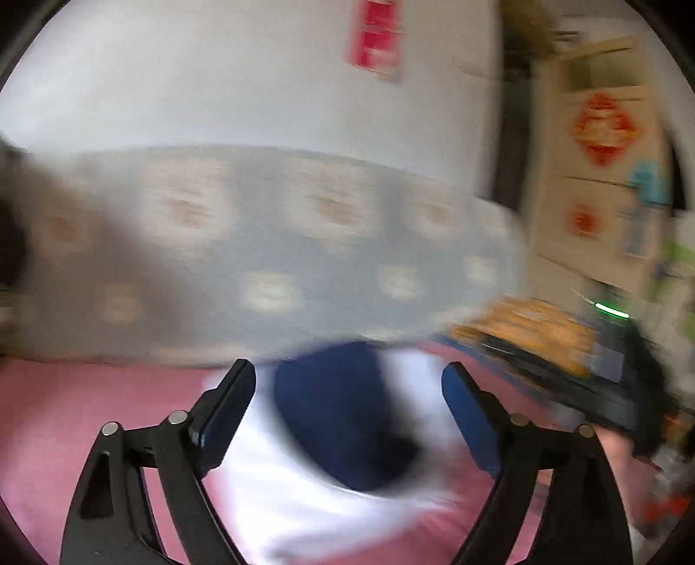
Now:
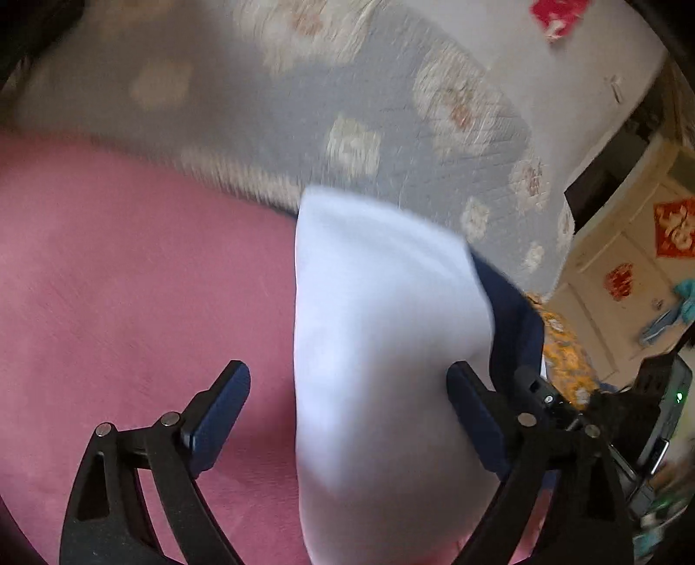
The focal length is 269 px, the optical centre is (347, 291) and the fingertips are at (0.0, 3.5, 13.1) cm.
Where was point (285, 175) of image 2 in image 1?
[235, 342]
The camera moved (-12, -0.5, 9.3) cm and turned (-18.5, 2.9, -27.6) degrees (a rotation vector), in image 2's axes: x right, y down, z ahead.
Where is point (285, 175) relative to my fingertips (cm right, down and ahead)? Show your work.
In image 1: (235, 342)
Lens distortion: too large to triangulate
Depth by eye ≈ 30.9 cm
Right of the camera ≈ -7.8 cm
Down from the camera ≈ -14.5 cm
Offset = (right, down, depth) − fingertips = (-7.8, -14.5, 30.9) − (0.0, 3.5, 13.1) = (-7.8, -18.0, 17.8) cm
Would the fingertips close on that exact spot? no
